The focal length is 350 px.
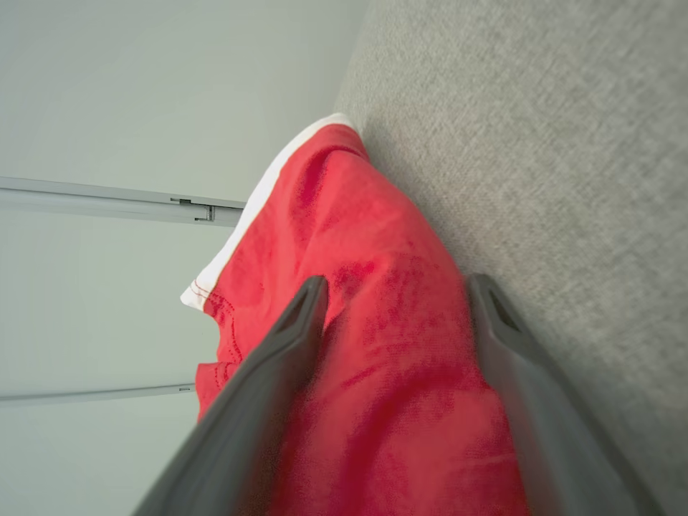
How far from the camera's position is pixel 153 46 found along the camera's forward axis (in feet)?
1.532

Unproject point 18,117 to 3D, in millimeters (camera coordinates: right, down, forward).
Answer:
(-420, -183, 486)

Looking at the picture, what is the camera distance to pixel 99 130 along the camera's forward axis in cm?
51.3

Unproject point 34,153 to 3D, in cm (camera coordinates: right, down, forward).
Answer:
(-42.3, -14.4, 51.7)

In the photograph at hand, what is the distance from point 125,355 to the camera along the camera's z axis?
70.7cm

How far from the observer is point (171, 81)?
0.492m

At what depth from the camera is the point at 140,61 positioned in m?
0.474

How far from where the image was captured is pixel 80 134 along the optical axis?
1.679 feet

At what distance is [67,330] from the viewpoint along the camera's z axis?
65.8cm

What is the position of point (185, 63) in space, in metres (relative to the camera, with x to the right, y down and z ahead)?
(-0.207, -0.255, 0.483)

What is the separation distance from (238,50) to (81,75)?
0.197 meters

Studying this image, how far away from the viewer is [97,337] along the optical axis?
67.7 centimetres

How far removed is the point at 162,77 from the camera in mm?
488
